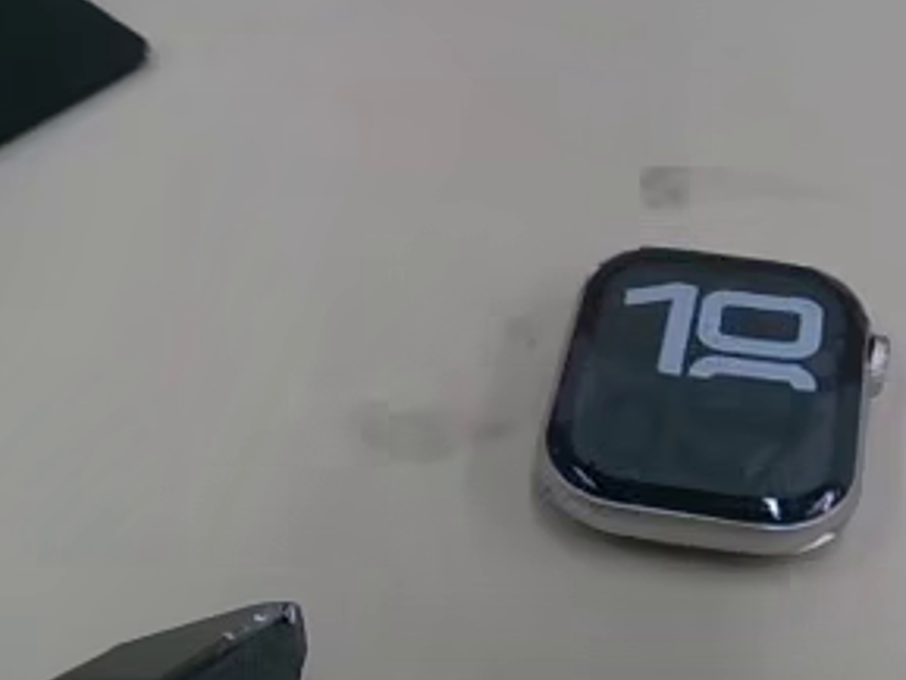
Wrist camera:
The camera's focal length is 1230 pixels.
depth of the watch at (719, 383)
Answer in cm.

13.2 centimetres.

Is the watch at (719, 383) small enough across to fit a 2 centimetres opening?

Nope.

